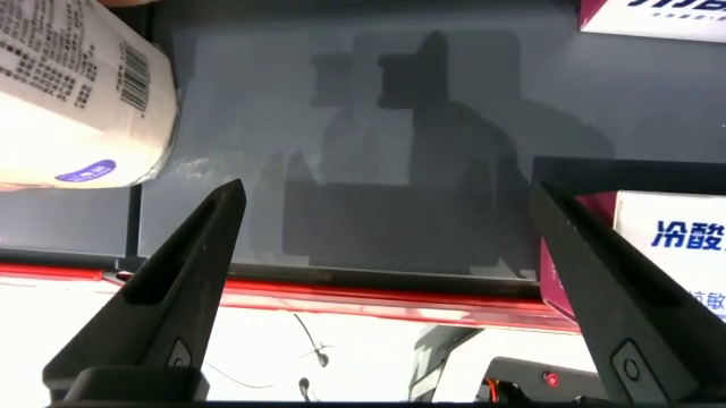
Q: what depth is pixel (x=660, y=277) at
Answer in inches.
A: About 3.3 inches.
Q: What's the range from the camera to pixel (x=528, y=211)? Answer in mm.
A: About 165 millimeters.
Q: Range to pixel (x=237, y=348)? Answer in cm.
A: About 113.4 centimeters.
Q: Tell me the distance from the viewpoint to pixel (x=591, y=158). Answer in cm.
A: About 16.3 centimeters.
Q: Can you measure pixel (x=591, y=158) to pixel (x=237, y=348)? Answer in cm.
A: About 117.4 centimeters.
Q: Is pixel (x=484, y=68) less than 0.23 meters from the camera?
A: Yes.
